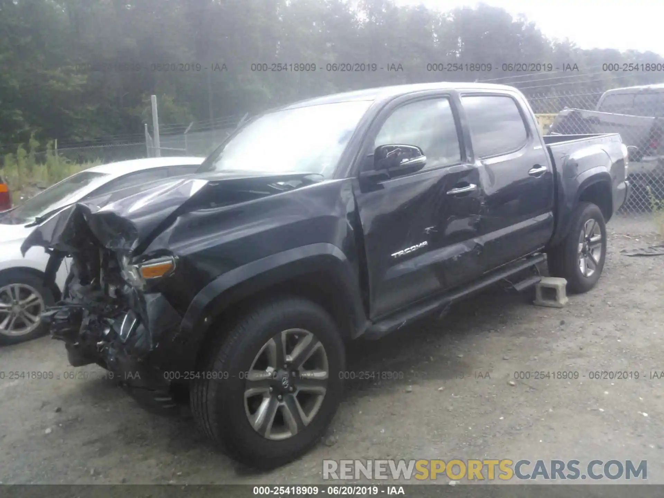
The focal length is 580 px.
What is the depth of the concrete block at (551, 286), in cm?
528.5
